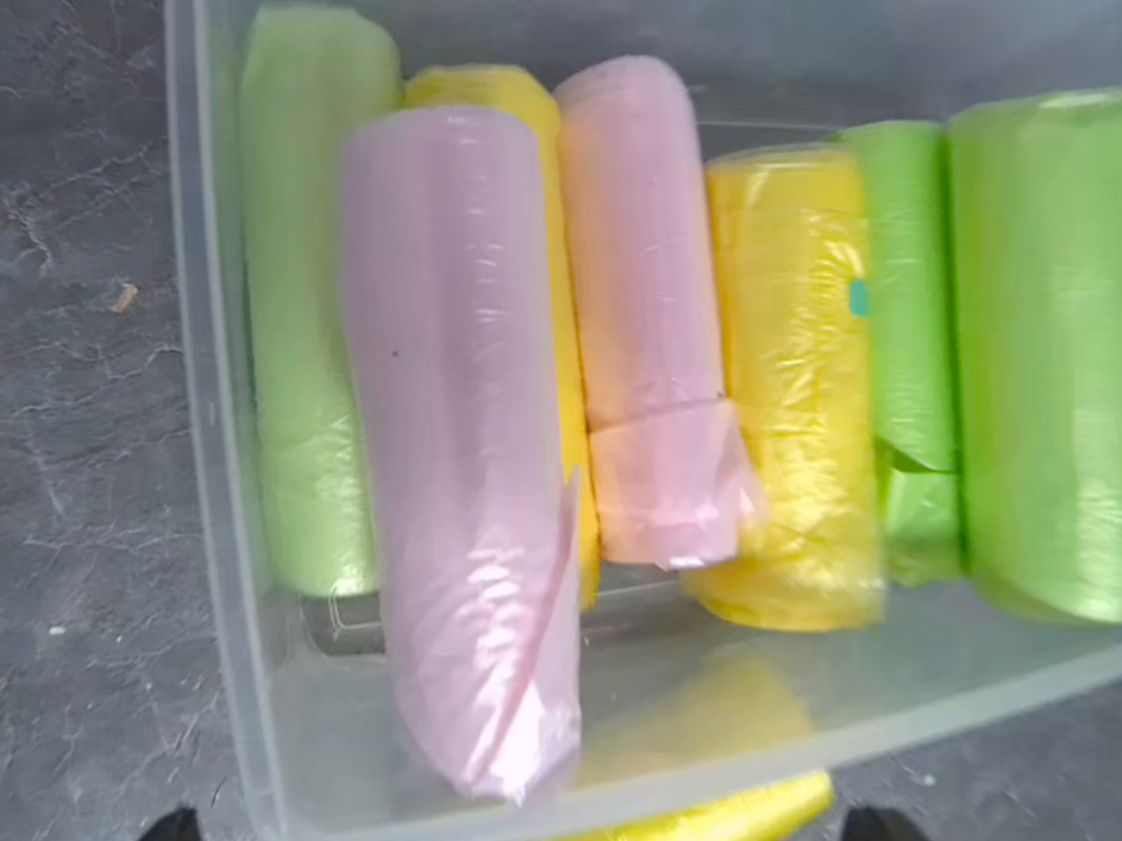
1. Reading the scene left to right like a line of text, which comes first, the green roll at (1047, 159) or the pink roll at (445, 289)?
the pink roll
2. To decrease the gap between the yellow roll at (802, 576) and the green roll at (1047, 159) by moving only the yellow roll at (802, 576), do I sweep it right or left in the image?
right
3. If someone looks at this photo as it is, which side, left or right, should they search for the yellow roll at (802, 576)?
right
4. Printing this photo line by line beginning at the top, would the pink roll at (445, 289) start printing later than the green roll at (1047, 159)?
yes
